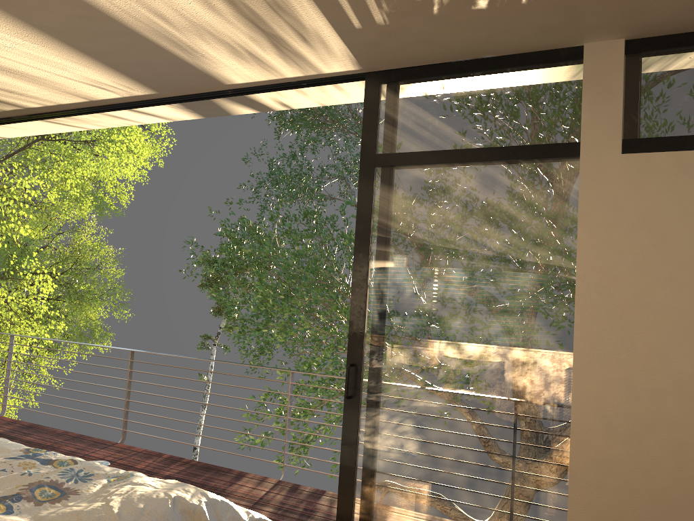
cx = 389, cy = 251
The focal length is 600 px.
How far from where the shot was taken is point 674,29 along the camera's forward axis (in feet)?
7.85

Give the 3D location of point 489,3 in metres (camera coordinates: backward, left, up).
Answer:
(-2.10, -0.35, 0.87)

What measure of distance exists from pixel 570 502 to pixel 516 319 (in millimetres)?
761

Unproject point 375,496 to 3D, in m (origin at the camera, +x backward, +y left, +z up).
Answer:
(-2.83, 0.07, -1.16)

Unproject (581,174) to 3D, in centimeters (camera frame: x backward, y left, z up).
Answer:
(-253, -81, 32)

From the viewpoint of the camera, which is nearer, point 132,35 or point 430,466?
point 132,35

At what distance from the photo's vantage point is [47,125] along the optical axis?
4.86m

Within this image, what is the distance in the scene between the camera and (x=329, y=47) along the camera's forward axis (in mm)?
2624

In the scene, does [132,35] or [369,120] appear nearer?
[132,35]

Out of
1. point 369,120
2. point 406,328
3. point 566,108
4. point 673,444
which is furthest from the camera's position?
point 369,120

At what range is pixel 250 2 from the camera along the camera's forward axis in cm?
207

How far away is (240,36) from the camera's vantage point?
246cm

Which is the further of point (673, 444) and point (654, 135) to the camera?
point (654, 135)

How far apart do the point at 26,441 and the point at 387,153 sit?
4020mm

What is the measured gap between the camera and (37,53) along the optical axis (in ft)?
8.91

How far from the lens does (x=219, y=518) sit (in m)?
2.09

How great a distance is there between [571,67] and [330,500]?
297 centimetres

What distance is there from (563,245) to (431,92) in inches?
38.9

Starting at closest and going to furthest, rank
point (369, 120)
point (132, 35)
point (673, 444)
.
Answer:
point (673, 444)
point (132, 35)
point (369, 120)

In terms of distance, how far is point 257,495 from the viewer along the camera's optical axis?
389 cm

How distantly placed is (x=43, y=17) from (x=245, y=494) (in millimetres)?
2989

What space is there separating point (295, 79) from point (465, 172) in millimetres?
1113

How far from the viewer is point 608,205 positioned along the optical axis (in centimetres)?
247
